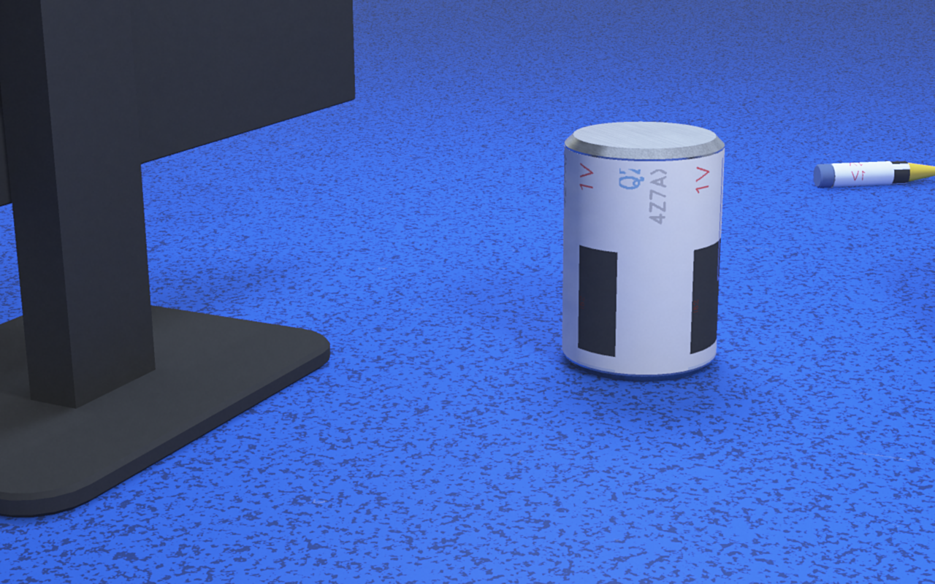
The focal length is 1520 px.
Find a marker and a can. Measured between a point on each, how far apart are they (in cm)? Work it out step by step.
Marker: at (869, 174), depth ≈ 108.4 cm
Can: at (641, 249), depth ≈ 68.5 cm
Difference across the image ≈ 21.8 cm
Depth difference = 108.4 − 68.5 = 39.9 cm
Distance = √(difference across the image² + depth difference²) = √(21.8² + 39.9²) = 45.5 cm
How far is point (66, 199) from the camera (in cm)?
63.0
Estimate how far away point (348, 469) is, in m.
0.613
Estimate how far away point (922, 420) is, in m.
0.658
